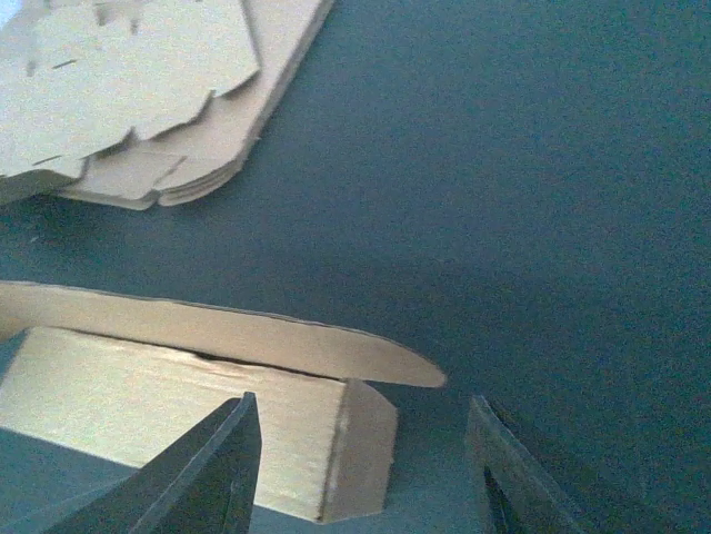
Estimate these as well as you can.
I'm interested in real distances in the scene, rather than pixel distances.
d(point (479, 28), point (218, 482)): 430 millimeters
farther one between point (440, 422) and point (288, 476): Point (440, 422)
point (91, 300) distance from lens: 163 millimeters
